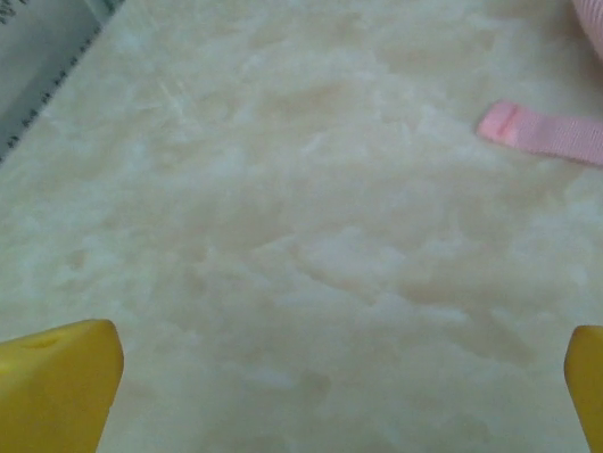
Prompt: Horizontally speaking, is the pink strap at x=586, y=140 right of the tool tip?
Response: Yes.

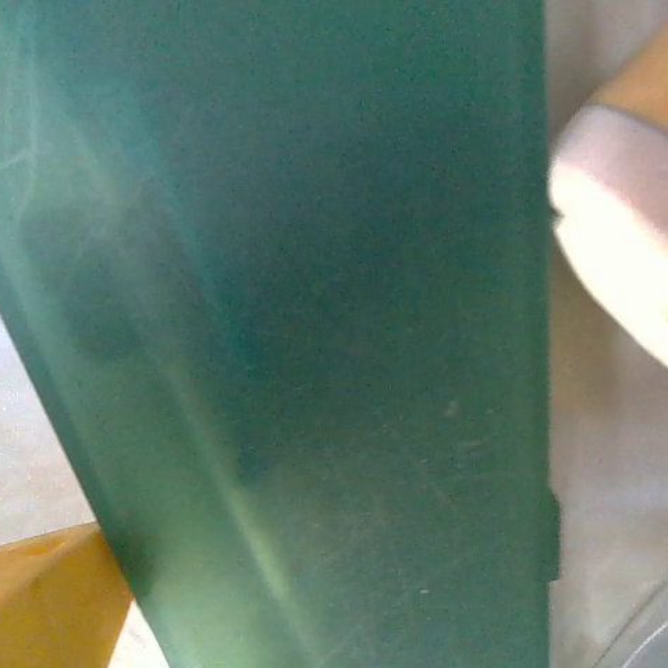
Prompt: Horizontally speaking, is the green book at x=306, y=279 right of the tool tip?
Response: No.

